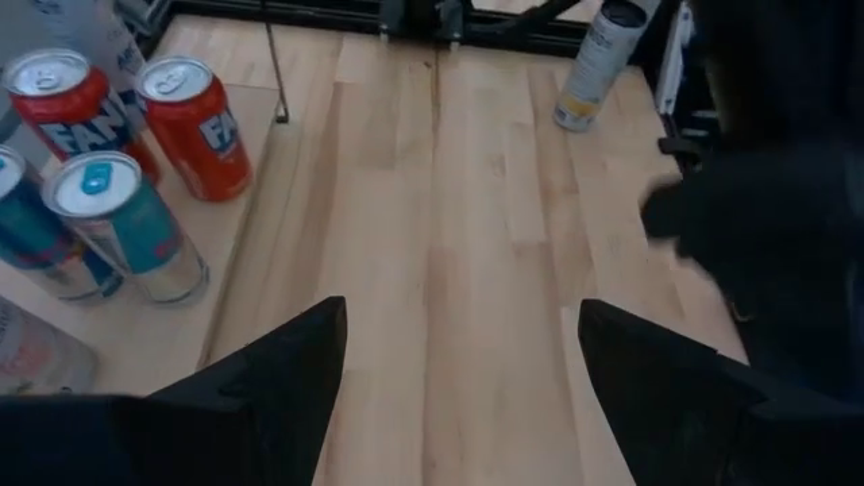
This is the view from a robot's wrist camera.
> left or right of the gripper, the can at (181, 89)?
Left
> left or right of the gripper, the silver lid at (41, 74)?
Left
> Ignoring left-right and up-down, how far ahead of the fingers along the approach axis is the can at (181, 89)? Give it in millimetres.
264 millimetres
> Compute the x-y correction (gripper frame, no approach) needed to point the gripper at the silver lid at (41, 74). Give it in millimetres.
Left by 306 millimetres, then up by 66 millimetres
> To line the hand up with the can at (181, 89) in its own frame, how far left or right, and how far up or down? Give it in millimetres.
Left by 210 millimetres, then up by 55 millimetres
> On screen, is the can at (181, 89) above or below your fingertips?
Above
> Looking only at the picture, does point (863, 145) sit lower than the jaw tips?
No
